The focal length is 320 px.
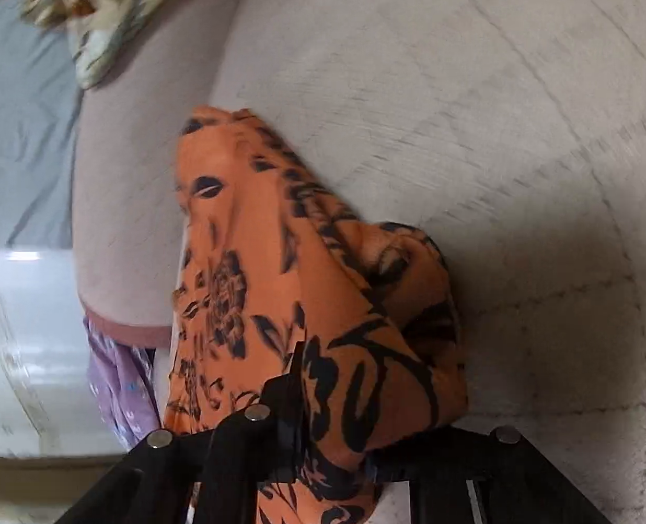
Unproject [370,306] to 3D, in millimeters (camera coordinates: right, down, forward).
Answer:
(13, 12, 86)

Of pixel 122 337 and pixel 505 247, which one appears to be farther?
pixel 122 337

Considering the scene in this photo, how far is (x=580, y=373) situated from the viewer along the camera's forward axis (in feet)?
0.20

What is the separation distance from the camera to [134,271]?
49.3 cm

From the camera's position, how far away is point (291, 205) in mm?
133

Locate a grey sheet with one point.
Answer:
[14, 127]

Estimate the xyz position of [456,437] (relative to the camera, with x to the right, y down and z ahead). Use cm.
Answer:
(3.4, 4.4, 6.8)

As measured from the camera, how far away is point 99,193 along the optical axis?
0.43 m

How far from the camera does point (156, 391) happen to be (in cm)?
66.6

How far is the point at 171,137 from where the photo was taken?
40.4 cm

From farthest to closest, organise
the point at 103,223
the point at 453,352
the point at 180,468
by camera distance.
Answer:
the point at 103,223, the point at 453,352, the point at 180,468

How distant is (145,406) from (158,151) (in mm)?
577

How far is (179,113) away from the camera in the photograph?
39.1cm

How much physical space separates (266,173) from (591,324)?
0.15m

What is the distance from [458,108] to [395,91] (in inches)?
1.28

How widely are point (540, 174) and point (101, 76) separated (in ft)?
1.70

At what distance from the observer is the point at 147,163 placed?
0.41 metres

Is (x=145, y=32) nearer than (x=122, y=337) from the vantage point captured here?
Yes
